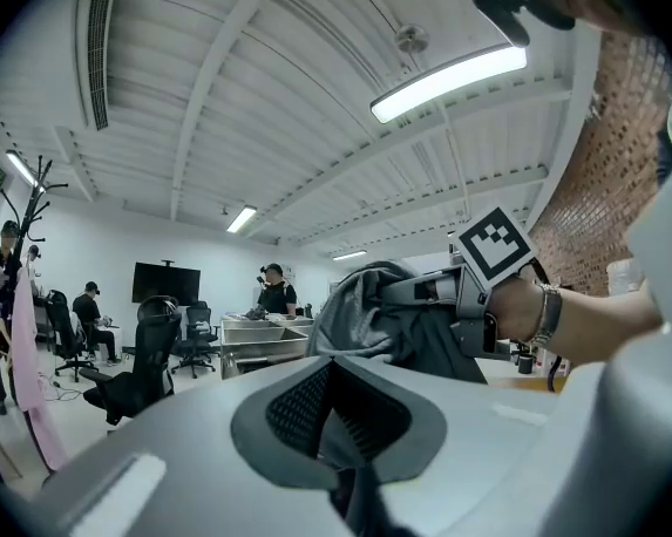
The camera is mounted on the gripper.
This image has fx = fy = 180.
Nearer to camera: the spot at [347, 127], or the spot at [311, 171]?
The spot at [347, 127] is closest.
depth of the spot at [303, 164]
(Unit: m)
I'd say 2.40 meters.
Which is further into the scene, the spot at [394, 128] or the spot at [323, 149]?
Looks like the spot at [323, 149].
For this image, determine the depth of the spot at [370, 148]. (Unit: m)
2.07 meters or so.
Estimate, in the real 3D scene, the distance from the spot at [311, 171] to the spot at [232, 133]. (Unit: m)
Roughly 1.24 meters in a straight line.
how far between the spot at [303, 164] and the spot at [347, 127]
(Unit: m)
I'd say 0.86 meters.
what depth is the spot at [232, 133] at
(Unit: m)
The depth is 1.71 meters.
